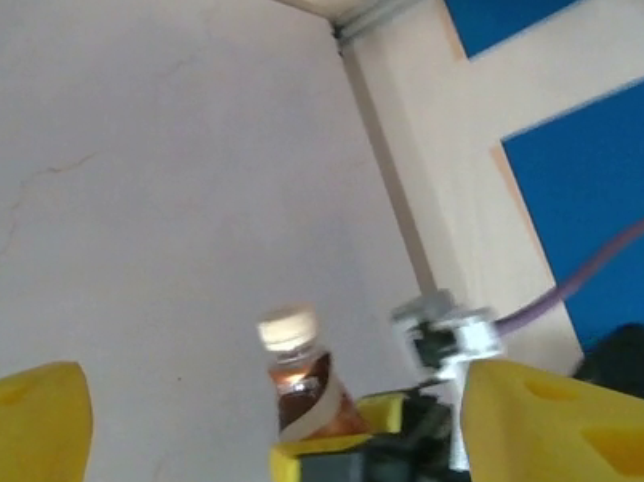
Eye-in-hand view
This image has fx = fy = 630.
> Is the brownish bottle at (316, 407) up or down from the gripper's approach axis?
Down.
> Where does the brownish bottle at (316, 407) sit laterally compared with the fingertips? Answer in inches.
Right by 1.0 in.
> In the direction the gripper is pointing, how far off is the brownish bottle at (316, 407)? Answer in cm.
~18.5 cm.
